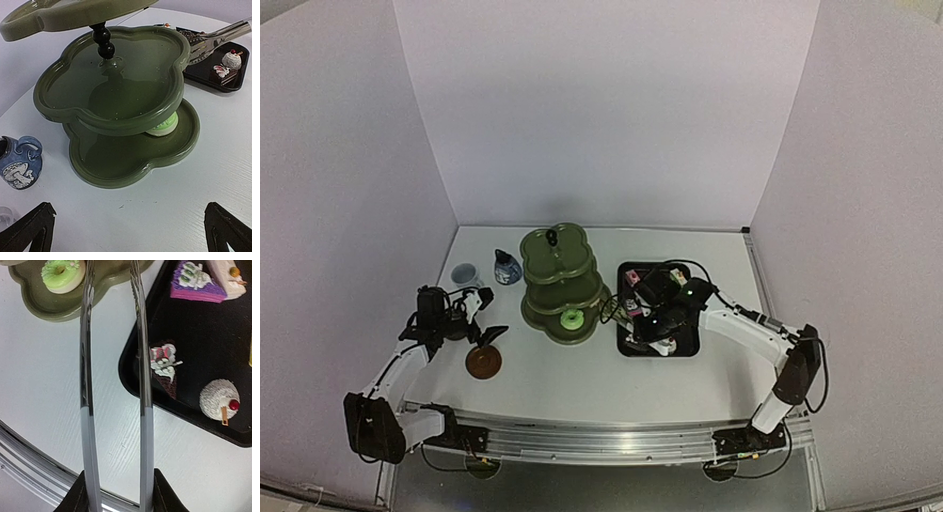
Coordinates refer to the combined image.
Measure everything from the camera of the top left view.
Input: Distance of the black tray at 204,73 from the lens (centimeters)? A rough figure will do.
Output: roughly 40 centimeters
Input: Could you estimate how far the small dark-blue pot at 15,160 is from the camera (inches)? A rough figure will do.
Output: roughly 10 inches
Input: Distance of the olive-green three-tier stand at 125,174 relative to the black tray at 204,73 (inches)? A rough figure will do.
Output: roughly 12 inches
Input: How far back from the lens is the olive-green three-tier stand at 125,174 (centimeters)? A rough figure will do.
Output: roughly 28 centimeters
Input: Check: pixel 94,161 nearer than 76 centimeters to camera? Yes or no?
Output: yes
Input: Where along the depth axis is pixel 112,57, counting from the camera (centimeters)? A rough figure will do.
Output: roughly 23 centimeters
